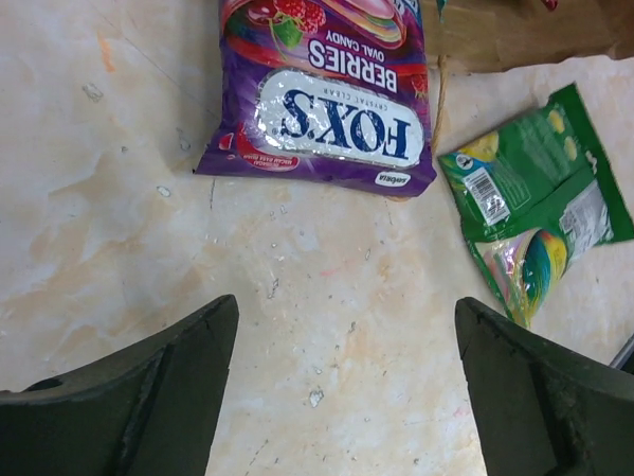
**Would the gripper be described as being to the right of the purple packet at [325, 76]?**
Yes.

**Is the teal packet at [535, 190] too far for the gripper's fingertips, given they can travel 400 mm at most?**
No.

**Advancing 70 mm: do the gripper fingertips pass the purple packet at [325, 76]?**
No.

